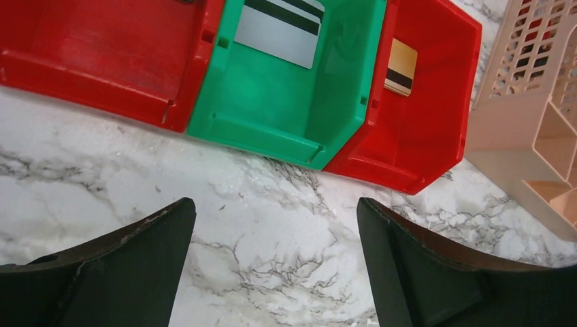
Looking through the camera, the spot at (263, 131) is about 229 mm away.
The camera is separated from the spot at (166, 241) by 112 mm.
The spot at (562, 139) sits 365 mm from the camera.
The range from the camera to the spot at (426, 43) is 324 mm.
The distance between the lens and the spot at (175, 137) is 245 mm.
Of the spot at (473, 188) and the spot at (26, 133), the lower depth value goes to the spot at (26, 133).
The segment joining the spot at (166, 241) and the spot at (426, 43) has a length of 333 mm.
